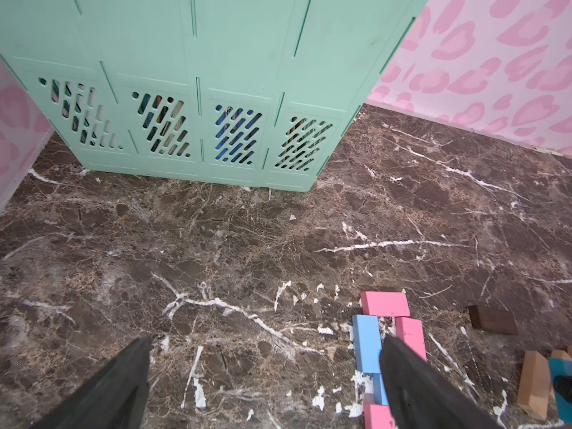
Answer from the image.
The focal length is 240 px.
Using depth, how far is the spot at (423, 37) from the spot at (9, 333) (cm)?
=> about 70.6 cm
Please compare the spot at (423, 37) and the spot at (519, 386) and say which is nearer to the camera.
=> the spot at (519, 386)
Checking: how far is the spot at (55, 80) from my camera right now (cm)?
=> about 20.4 cm
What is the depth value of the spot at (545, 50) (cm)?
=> about 46.4 cm
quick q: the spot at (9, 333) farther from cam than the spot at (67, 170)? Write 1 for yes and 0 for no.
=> 0
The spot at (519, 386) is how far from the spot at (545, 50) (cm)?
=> about 52.1 cm
